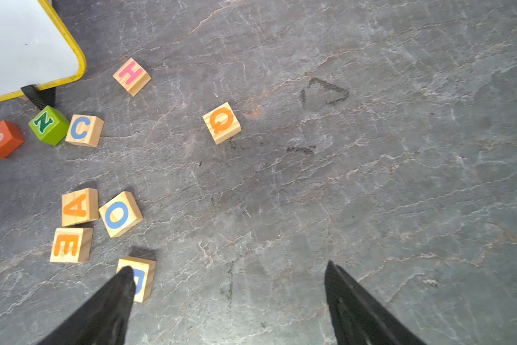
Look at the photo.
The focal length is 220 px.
| the block at [120, 213] L/R of the jaws | Left |
| the block at [120, 213] forward separation from fingertips along the gripper's pointing direction | 102 millimetres |
